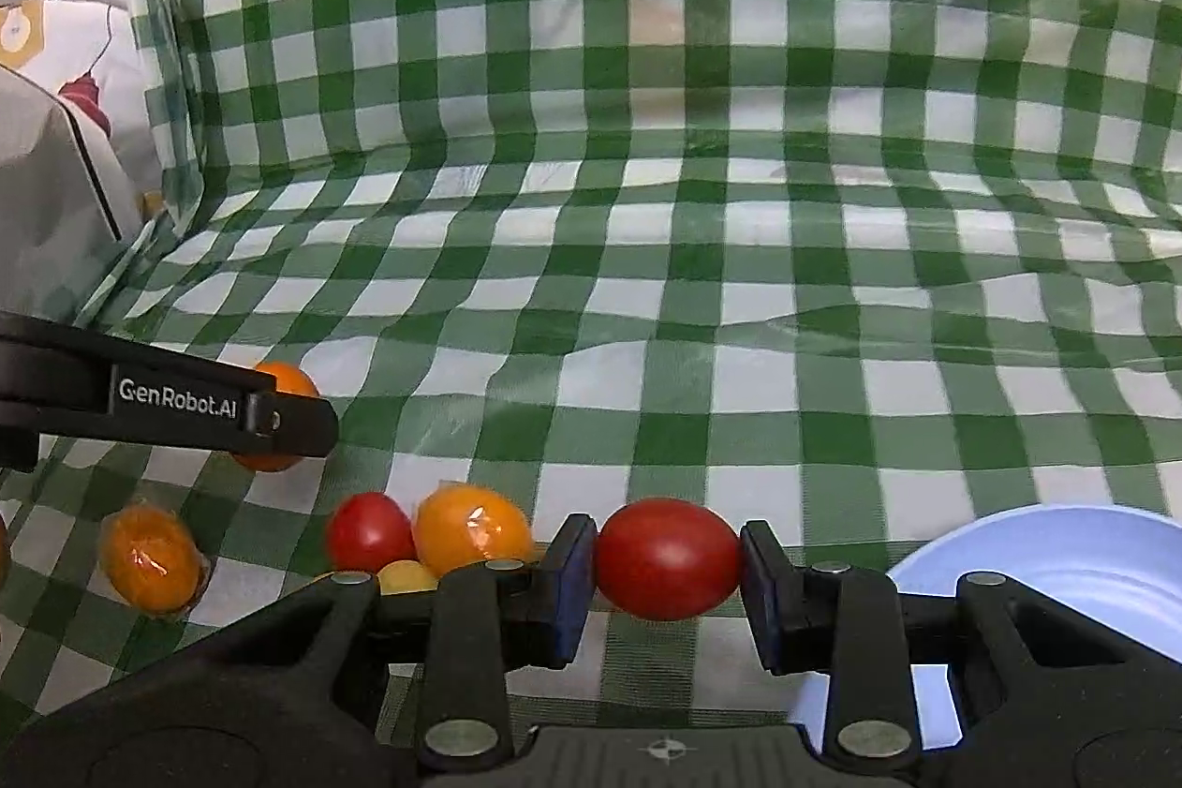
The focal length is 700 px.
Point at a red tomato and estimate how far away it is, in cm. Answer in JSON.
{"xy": [667, 556], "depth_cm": 12.7}
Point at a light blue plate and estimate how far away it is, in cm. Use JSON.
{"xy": [1151, 577], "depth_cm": 18.6}
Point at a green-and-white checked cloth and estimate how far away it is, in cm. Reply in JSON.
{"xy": [864, 146], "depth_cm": 40.6}
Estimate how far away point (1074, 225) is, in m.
0.34
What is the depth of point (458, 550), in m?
0.20
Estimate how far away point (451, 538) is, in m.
0.20
